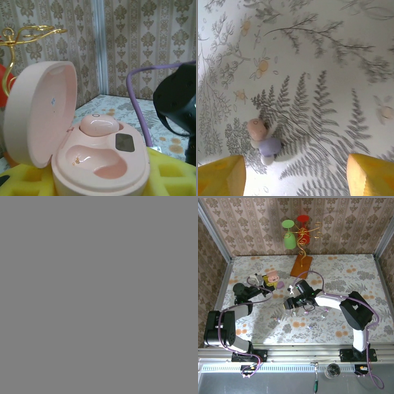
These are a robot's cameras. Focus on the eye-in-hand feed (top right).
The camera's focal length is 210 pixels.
the pink earbud @ column 256, row 129 left/right of gripper	left
the purple earbud @ column 269, row 145 side relative to gripper (left/right)	left
forward gap from the fingertips along the gripper's pointing direction to the pink earbud @ column 256, row 129 (cm)	8.8
